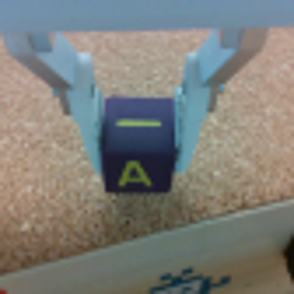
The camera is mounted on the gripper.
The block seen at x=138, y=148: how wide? 1.4 in.
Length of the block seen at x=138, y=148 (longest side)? 2.0 in.
